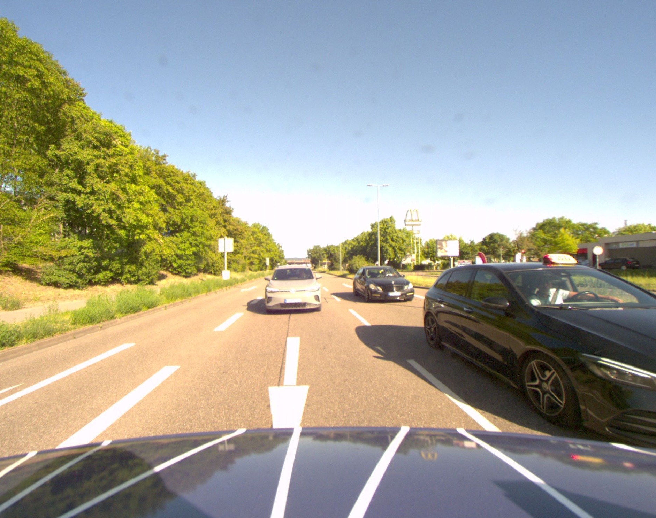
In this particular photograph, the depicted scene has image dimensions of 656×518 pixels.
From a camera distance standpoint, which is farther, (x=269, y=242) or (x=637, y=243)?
(x=269, y=242)

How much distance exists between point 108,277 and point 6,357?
471 inches

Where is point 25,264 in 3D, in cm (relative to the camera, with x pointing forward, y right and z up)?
(1168, -1229, -20)

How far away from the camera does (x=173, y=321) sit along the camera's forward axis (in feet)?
32.9

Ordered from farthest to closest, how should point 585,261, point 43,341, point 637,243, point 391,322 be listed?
point 585,261
point 637,243
point 391,322
point 43,341

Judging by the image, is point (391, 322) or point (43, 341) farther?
point (391, 322)

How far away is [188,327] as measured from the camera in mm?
8771

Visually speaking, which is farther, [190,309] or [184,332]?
[190,309]

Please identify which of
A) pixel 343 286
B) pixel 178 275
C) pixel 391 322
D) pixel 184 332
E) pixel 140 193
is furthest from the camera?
pixel 178 275

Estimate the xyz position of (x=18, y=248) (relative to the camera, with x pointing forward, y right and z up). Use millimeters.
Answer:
(12016, -12918, 451)

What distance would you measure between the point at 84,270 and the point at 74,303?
7.61 feet

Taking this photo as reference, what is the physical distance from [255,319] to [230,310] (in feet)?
8.49

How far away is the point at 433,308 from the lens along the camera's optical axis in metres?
5.78

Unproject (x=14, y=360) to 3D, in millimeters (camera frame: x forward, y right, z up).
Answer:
(5414, -5971, -1931)

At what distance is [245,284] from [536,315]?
27298 mm

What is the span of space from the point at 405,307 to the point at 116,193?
1353cm

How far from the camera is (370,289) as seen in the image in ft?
42.9

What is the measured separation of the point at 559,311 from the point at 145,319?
11268 mm

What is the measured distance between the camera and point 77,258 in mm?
13729

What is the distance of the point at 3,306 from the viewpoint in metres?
9.38

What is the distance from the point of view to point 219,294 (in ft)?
65.8

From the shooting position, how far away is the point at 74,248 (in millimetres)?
13604

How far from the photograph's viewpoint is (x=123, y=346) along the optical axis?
6786 mm
